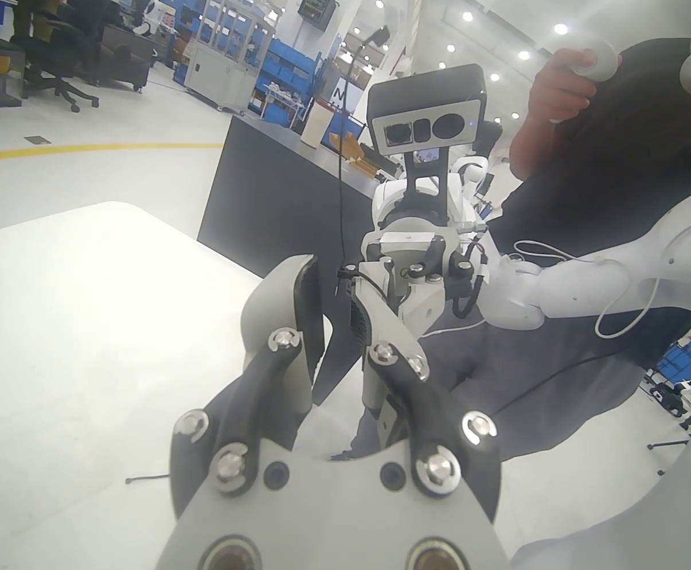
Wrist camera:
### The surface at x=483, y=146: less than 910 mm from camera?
no

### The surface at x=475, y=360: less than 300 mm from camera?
no

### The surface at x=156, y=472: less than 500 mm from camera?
yes

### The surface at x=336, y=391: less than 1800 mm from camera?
yes

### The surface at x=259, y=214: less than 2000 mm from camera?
yes

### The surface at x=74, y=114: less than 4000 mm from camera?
yes

